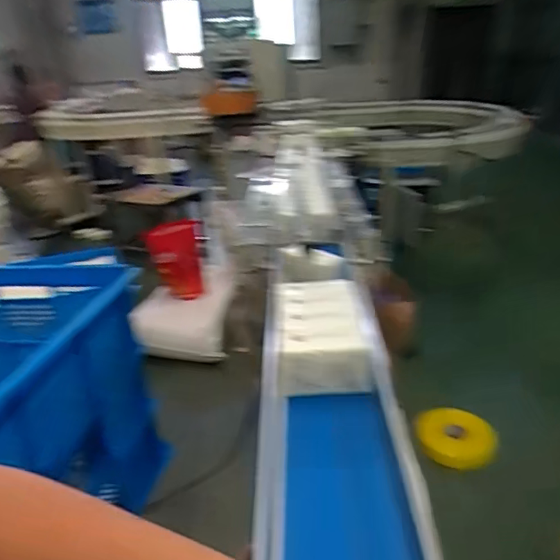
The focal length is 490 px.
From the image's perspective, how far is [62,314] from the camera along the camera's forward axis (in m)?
1.157

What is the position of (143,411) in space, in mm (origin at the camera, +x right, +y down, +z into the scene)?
(-349, 335, 1254)

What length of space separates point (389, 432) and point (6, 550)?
542mm

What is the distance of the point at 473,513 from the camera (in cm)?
169.0

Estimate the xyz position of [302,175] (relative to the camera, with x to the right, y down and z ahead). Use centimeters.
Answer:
(9.8, -45.5, 213.3)

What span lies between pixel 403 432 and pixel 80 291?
77.1 centimetres

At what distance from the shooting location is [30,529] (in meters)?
0.316

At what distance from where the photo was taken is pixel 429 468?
6.248 feet

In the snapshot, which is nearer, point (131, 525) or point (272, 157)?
point (131, 525)

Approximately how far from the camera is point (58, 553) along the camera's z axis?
0.320 meters

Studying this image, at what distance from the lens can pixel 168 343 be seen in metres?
2.695

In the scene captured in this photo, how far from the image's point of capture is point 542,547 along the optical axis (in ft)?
5.166

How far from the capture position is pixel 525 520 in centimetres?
168.1

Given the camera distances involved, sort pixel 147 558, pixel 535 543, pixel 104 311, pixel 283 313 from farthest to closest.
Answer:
pixel 535 543 → pixel 104 311 → pixel 283 313 → pixel 147 558

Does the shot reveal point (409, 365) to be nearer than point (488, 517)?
No

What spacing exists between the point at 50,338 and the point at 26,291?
0.419 ft

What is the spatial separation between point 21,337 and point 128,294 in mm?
315

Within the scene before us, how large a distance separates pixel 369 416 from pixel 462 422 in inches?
57.63

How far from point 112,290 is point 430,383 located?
169.4 cm

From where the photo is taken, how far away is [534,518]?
1.684 metres

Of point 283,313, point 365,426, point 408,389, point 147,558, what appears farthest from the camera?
point 408,389

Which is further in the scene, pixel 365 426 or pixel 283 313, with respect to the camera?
pixel 283 313

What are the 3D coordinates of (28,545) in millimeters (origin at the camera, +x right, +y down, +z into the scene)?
(-161, 170, 315)
